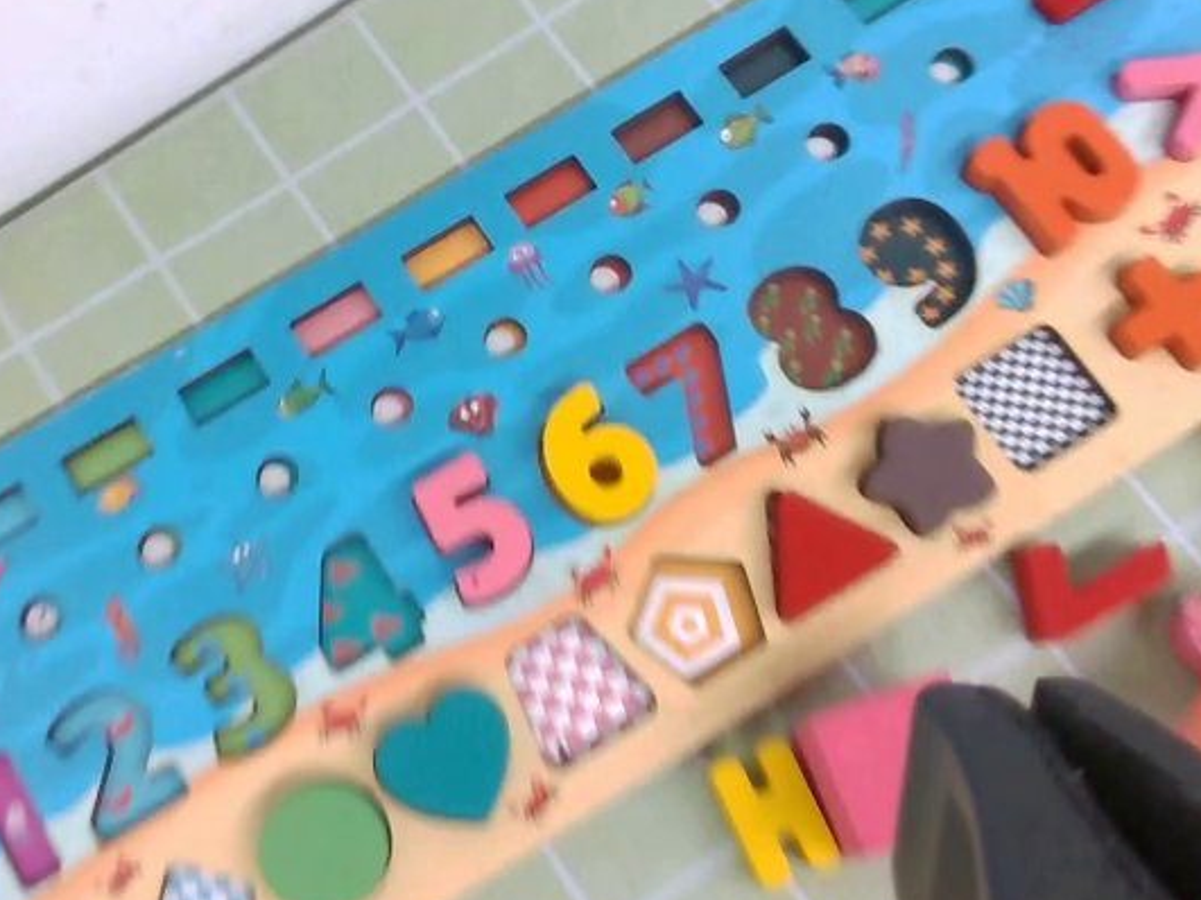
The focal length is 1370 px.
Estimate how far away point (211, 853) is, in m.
0.37
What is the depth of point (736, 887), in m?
0.36
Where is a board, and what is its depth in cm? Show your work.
Position in the image: (225, 503)
Opposite edges: (418, 197), (728, 723)
Size in pixels = √((728 − 418)² + (723 − 197)²) = 611 px
True size ≈ 18.2 cm
Distance from the camera = focal length × true size ÷ size in pixels = 1370 × 18.2 ÷ 611 = 40.8 cm
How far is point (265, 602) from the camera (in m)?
0.39
